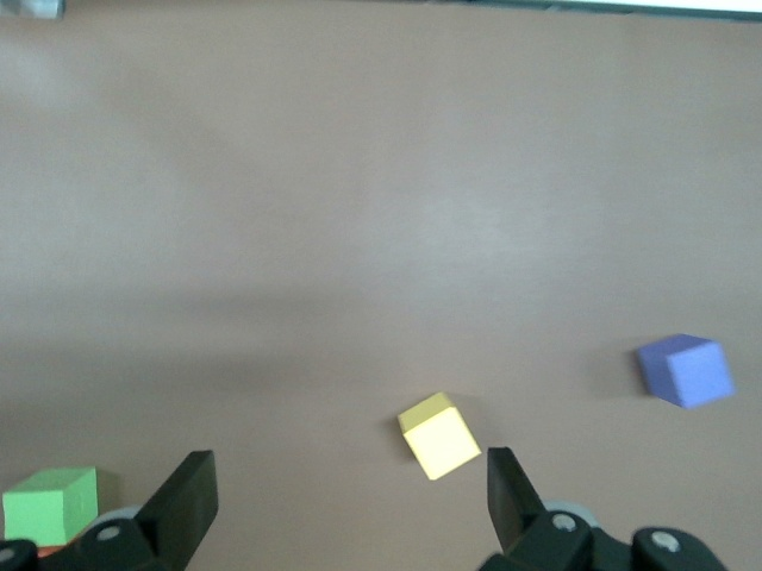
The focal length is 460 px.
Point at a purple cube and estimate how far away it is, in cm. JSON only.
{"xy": [685, 370], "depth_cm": 49.8}
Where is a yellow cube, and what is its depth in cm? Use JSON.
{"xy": [439, 437], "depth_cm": 48.9}
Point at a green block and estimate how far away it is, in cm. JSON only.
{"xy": [51, 506], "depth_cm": 47.6}
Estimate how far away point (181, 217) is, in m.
0.527
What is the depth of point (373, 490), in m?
0.553
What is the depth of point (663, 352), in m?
0.519
